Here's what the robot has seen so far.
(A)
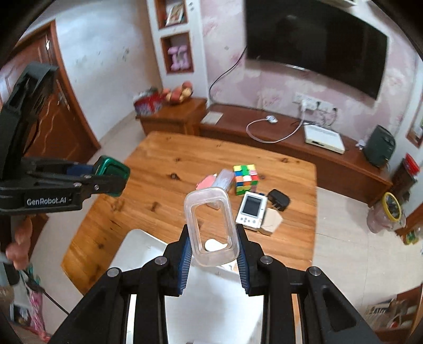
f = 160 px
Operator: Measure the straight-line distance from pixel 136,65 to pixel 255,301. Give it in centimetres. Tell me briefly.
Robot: Estimated: 276.3 cm.
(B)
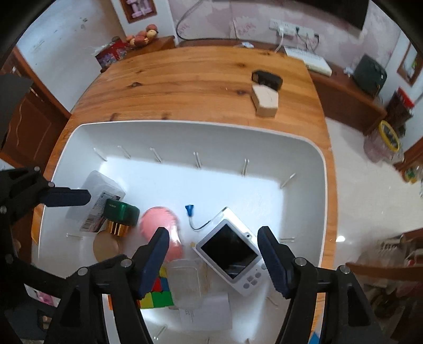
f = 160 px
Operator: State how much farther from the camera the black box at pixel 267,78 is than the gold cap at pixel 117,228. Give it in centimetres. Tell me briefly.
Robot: That's about 7.0 cm.
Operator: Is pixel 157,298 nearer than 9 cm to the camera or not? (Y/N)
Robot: N
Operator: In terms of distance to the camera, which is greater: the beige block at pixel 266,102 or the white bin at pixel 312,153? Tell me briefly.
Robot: I'd go with the beige block.
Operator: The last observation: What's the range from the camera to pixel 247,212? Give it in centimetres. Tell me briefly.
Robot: About 18.8 cm from the camera.
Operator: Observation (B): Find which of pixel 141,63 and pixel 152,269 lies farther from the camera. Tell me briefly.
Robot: I'd go with pixel 141,63.
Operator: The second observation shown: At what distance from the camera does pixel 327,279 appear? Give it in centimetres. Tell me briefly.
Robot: That's 5.9 cm.
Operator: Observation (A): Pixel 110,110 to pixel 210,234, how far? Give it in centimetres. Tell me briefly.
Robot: Best guess: 224.2 cm.
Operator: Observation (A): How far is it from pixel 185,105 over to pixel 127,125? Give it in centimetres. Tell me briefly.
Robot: It comes to 135.2 cm.
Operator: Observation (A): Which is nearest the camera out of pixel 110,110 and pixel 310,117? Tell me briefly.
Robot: Going with pixel 310,117.
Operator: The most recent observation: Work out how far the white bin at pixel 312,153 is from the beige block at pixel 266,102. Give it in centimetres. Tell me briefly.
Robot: Approximately 13.4 cm.
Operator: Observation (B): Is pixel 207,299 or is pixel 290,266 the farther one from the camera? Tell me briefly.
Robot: I think pixel 207,299.
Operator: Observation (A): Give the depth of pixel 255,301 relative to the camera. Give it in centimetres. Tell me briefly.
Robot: Looks like 25.7 cm.
